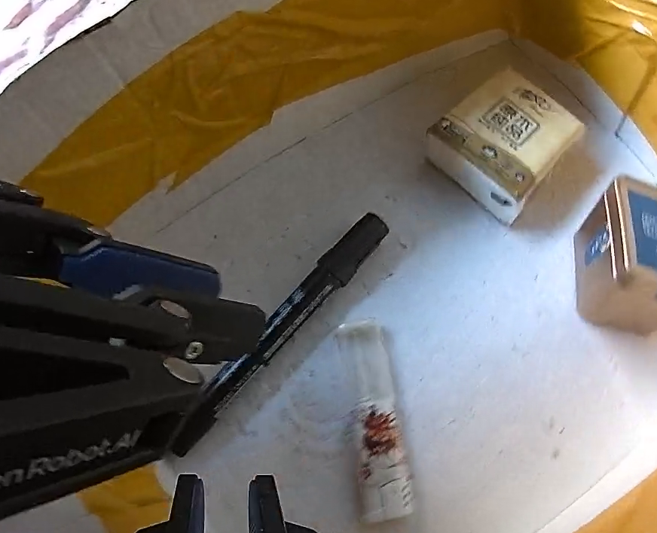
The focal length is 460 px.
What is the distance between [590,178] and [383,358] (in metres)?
0.149

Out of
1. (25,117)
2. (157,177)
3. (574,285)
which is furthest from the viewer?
(157,177)

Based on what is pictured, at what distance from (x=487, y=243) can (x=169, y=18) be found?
0.538 feet

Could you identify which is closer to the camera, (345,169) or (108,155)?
(108,155)

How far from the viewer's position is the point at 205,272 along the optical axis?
0.135 meters

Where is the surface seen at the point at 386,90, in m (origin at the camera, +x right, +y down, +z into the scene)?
(0.035, -0.098, 0.246)

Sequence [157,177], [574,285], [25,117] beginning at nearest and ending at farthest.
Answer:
[25,117], [574,285], [157,177]

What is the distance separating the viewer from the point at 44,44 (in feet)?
1.078

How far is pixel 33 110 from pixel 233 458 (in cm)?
16.7

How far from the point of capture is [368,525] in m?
0.162

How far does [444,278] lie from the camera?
0.201 metres

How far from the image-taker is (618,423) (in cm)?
16.8

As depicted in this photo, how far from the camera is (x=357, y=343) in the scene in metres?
0.192

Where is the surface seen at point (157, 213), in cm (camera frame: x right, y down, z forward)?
(-8.6, -3.0, 23.0)

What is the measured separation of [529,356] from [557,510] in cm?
6.5

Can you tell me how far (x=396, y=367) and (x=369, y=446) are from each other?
34 millimetres

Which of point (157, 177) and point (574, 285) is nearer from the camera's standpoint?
point (574, 285)

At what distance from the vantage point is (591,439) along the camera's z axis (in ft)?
0.547

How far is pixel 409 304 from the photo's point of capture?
0.197 m

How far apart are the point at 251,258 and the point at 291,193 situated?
39 mm

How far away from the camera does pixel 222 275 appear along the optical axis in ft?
0.696

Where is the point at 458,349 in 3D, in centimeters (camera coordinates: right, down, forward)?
(5.5, 3.2, 18.8)

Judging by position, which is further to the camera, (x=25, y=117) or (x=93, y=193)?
(x=93, y=193)
